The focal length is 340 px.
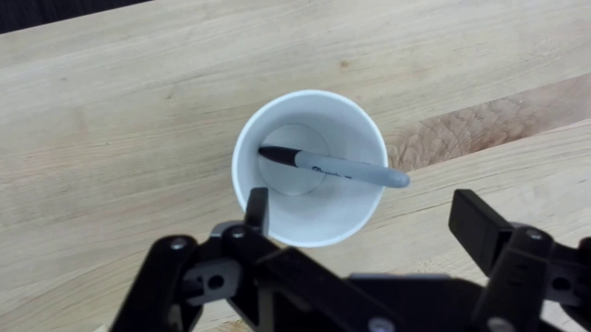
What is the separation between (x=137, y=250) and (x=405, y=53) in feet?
0.937

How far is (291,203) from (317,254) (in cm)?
6.6

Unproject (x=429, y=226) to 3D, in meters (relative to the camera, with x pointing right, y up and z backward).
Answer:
(0.122, -0.055, -0.315)

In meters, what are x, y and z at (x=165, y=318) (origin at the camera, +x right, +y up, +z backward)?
(-0.031, -0.035, -0.079)

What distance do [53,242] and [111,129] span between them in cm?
10.4

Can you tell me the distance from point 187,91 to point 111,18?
0.263ft

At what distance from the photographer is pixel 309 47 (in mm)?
289

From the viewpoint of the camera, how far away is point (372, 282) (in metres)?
0.095

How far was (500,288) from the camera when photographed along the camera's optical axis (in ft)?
0.270

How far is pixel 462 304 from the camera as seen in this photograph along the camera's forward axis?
3.40 inches

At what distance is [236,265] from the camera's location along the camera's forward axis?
0.356ft

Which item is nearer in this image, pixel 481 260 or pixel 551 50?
pixel 481 260

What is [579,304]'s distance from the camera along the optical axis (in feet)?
0.371

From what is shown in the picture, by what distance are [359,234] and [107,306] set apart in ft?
0.733

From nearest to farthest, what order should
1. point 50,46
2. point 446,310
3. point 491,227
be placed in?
point 446,310 → point 491,227 → point 50,46

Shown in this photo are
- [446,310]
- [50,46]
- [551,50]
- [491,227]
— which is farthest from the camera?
[551,50]

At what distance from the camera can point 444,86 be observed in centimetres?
30.6

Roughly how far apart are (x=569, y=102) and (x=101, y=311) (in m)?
0.462

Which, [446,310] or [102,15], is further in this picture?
[102,15]

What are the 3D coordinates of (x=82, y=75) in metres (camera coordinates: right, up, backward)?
(-0.170, 0.073, -0.269)

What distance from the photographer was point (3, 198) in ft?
0.880

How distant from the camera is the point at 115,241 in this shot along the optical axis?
0.281 meters

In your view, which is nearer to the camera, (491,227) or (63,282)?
(491,227)
